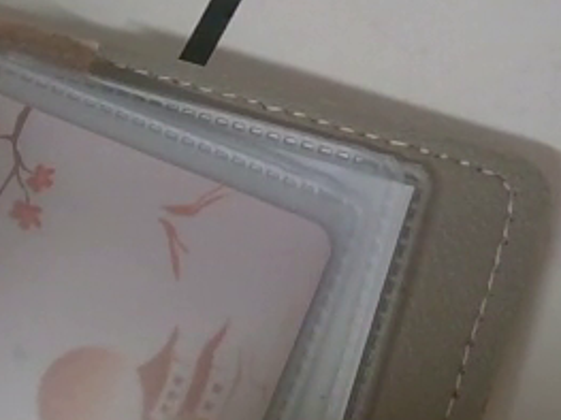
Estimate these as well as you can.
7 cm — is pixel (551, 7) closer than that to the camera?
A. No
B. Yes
A. No
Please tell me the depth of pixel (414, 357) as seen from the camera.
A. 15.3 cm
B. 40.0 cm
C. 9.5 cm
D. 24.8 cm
C. 9.5 cm
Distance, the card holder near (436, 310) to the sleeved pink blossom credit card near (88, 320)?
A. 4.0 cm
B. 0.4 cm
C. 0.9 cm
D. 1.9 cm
A. 4.0 cm
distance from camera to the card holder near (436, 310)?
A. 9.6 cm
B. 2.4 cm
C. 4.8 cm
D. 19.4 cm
A. 9.6 cm
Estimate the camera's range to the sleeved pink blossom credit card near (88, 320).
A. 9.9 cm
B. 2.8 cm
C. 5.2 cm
A. 9.9 cm
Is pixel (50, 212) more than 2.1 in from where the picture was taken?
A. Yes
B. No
A. Yes
